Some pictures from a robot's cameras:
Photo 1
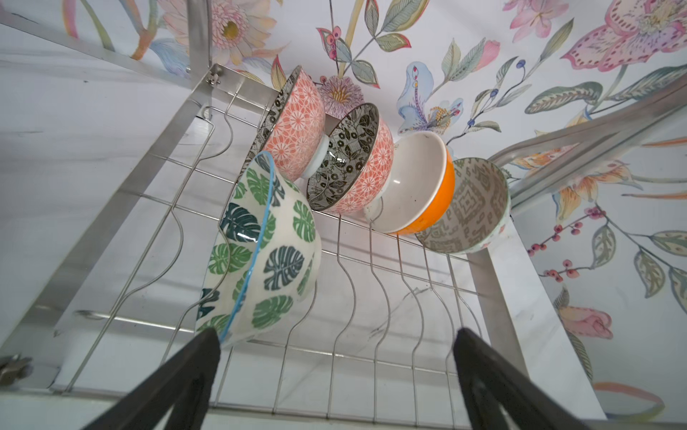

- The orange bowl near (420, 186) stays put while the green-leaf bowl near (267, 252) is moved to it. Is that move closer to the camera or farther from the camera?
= farther
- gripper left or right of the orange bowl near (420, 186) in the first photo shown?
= left
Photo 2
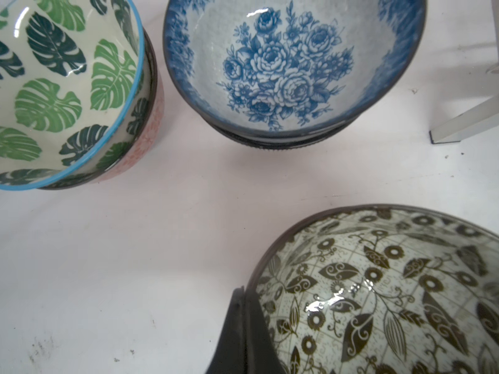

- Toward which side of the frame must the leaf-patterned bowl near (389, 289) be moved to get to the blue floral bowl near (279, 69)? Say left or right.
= left
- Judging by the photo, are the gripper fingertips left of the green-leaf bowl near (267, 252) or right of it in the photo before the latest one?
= right
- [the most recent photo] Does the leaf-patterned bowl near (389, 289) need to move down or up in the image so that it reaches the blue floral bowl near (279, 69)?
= up
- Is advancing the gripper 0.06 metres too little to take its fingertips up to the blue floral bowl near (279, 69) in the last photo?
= yes
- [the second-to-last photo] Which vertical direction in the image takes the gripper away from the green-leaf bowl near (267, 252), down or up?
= down
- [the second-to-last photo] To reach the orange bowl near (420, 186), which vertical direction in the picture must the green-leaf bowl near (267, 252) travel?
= up
